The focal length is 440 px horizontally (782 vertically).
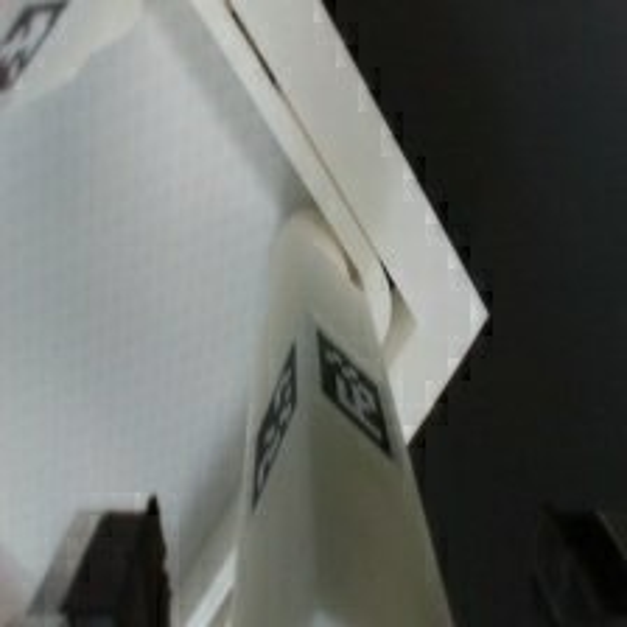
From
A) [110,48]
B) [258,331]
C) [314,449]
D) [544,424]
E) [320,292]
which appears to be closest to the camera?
[314,449]

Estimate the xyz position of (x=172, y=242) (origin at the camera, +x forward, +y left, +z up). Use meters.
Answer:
(0.185, 0.061, 0.016)

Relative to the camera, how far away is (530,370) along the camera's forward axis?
0.212m

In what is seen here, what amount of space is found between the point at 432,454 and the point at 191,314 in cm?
12.1

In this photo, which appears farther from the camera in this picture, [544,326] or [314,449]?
[544,326]

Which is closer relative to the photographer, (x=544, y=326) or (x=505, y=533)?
(x=544, y=326)

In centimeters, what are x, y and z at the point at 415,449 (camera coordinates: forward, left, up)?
(21.6, -4.8, -3.9)

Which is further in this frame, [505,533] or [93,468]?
[505,533]

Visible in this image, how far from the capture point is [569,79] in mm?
184

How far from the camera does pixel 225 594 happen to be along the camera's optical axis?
19.7 centimetres

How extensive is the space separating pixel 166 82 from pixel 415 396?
120mm

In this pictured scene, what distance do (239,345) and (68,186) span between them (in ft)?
0.252

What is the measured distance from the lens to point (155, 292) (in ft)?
0.619

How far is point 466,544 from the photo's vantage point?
231mm

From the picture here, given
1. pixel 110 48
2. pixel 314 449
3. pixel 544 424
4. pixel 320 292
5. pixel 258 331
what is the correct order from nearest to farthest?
1. pixel 314 449
2. pixel 320 292
3. pixel 110 48
4. pixel 258 331
5. pixel 544 424

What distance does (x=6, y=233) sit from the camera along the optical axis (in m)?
0.178

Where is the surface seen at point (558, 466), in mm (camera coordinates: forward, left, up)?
(226, -122, -45)

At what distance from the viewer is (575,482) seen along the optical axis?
0.750 feet

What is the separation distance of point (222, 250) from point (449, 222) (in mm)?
98

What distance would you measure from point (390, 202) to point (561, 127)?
8.5 centimetres

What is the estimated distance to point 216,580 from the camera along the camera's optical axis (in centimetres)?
19.6

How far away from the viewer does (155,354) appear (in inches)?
7.67

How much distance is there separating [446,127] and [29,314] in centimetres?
18.0
